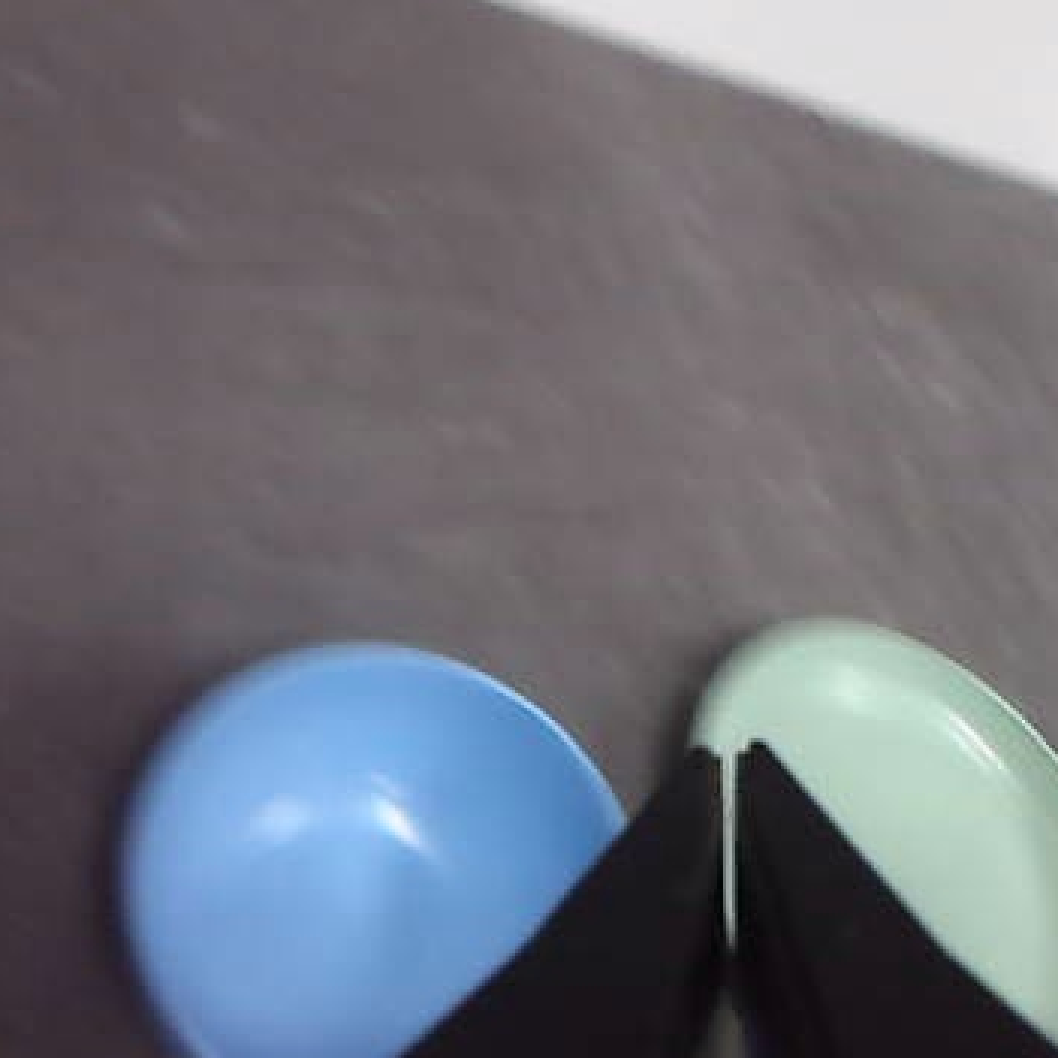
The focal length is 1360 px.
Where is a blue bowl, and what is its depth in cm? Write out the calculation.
Pixel: (363, 818)
Edges: (154, 1007), (509, 690)
Span in pixels = √((509 − 154)² + (1007 − 690)²) = 476 px
Real span ≈ 13.3 cm
Distance from the camera = focal length × real span / span in pixels = 1360 × 13.3 / 476 = 38.0 cm
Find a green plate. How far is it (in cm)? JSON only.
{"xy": [972, 818], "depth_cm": 55.2}
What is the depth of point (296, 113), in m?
0.628
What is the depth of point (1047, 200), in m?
1.048
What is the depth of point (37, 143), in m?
0.531
